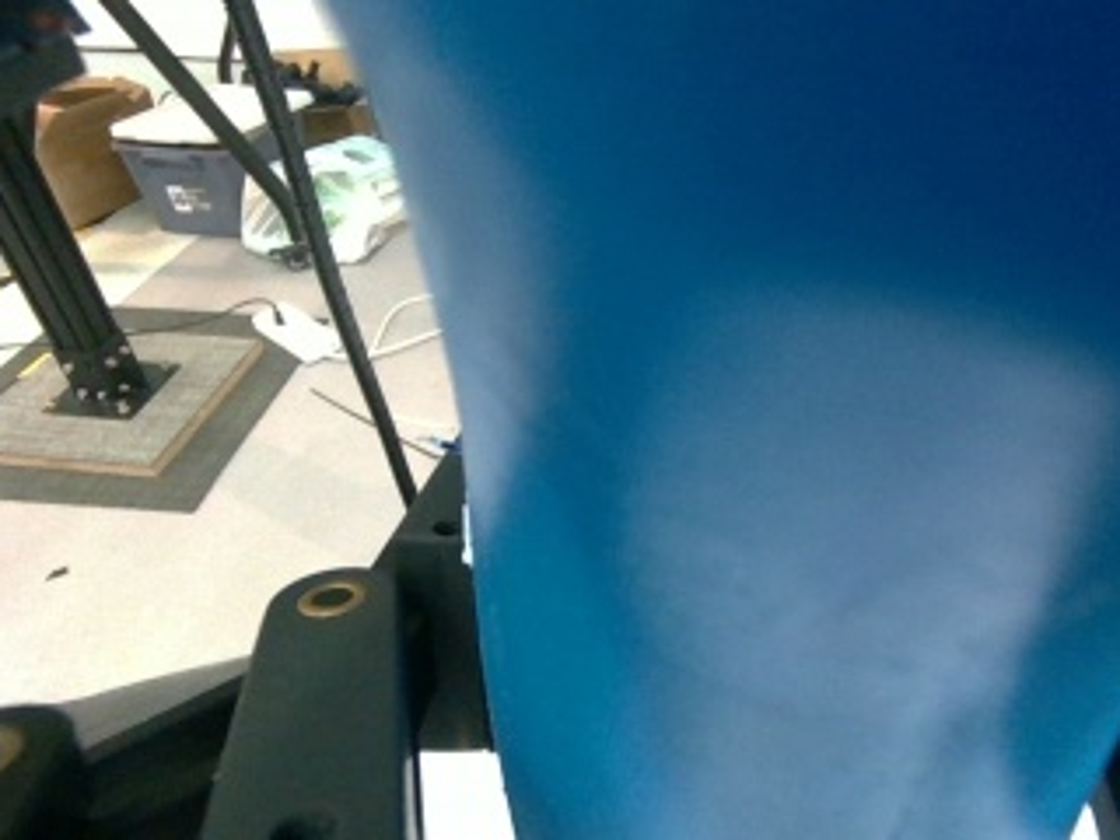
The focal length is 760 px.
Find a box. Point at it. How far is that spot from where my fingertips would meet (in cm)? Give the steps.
Where the fingertips would meet: at (702, 463), depth ≈ 11.2 cm
Box: at (89, 103), depth ≈ 208.8 cm
Forward = object depth - fingertip depth = 208.8 - 11.2 = 197.6 cm
Right of the fingertips ≈ -154.0 cm
Down from the fingertips ≈ -88.0 cm
Total distance = √(forward² + right² + down²) = √(197.6² + (-154.0)² + (-88.0)²) = 265.5 cm
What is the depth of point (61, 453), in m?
1.384
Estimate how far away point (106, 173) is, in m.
2.173
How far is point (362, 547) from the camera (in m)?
1.246
